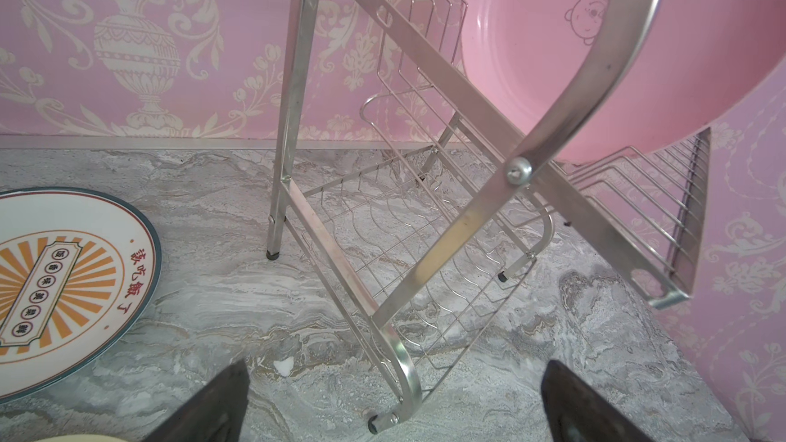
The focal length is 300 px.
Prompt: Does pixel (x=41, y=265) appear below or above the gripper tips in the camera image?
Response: In the camera image, pixel (x=41, y=265) is above the gripper tips.

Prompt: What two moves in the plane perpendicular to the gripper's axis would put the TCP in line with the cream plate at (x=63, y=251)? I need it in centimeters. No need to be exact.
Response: It's 34 centimeters left and 9 centimeters down in the gripper's frame.

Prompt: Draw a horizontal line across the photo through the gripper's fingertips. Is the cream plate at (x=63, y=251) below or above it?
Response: In the photo, the cream plate at (x=63, y=251) is above the gripper's fingertips.

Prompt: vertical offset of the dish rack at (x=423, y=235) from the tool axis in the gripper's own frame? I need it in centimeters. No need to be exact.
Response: In gripper coordinates, the vertical correction needed to align with the dish rack at (x=423, y=235) is 19 centimeters down.

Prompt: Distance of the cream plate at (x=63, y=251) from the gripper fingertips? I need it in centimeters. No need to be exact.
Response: The gap is 41 centimeters.

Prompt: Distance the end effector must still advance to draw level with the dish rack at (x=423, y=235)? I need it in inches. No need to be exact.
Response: The dish rack at (x=423, y=235) is 15 inches ahead.

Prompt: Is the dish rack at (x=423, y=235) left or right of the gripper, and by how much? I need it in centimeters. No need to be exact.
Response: I'd say 5 centimeters right.

